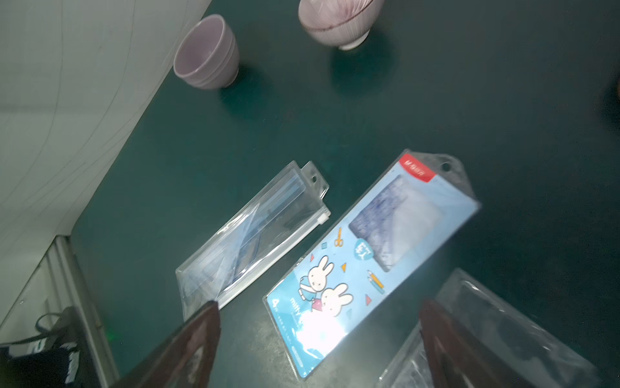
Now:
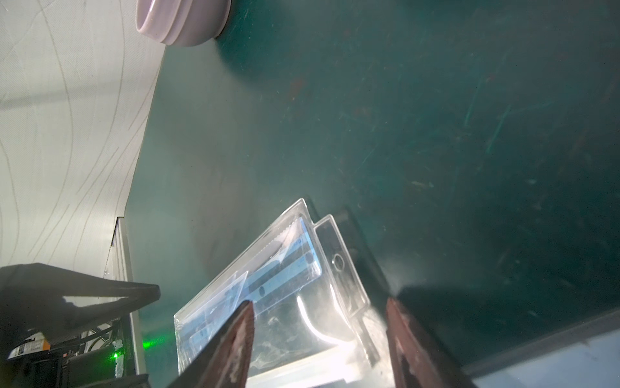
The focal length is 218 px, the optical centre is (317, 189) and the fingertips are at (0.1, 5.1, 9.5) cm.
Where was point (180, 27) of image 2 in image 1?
[214, 76]
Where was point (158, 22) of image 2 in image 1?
[202, 71]
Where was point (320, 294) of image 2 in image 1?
[305, 196]
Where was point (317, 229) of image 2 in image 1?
[302, 170]
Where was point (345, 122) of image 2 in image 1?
[315, 126]
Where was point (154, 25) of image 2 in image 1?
[198, 73]
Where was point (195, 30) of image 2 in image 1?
[220, 80]
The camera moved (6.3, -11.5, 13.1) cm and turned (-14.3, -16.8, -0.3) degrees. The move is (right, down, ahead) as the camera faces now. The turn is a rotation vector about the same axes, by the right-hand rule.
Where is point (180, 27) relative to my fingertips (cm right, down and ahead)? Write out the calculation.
Same point in image 1: (214, 76)
Lens distortion: small
Corrected for the turn = (214, 76) rotated by (14.3, 16.8, 0.3) degrees = (275, 11)
Disparity in x = 275 - 180 = 95 px
Pixels from centre = 275 - 317 = -42 px
Depth = (focal length * move right - pixels from centre * move ahead) / disparity = (218 * 6.3 - (-42) * 13.1) / 95 = (1373.4 - (-550.2)) / 95 = 1923.6 / 95 = 20.2 cm
Right of the camera ~ -12.8 cm
Down from the camera ~ -14.0 cm
Offset = (right, down, depth) - fingertips = (-12.8, -14.0, 20.2) - (0.1, 5.1, 9.5) = (-12.9, -19.1, 10.7) cm
Between the fingers? no
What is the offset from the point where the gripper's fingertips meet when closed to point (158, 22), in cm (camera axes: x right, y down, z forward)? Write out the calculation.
Same point in image 1: (202, 71)
Lens distortion: small
Corrected for the turn = (202, 71) rotated by (14.3, 16.8, 0.3) degrees = (263, 7)
Disparity in x = 263 - 158 = 105 px
Pixels from centre = 263 - 317 = -54 px
Depth = (focal length * move right - pixels from centre * move ahead) / disparity = (218 * 6.3 - (-54) * 13.1) / 105 = (1373.4 - (-707.4)) / 105 = 2080.8 / 105 = 19.8 cm
Right of the camera ~ -14.6 cm
Down from the camera ~ -14.2 cm
Offset = (right, down, depth) - fingertips = (-14.6, -14.2, 19.8) - (0.1, 5.1, 9.5) = (-14.7, -19.3, 10.3) cm
Between the fingers? no
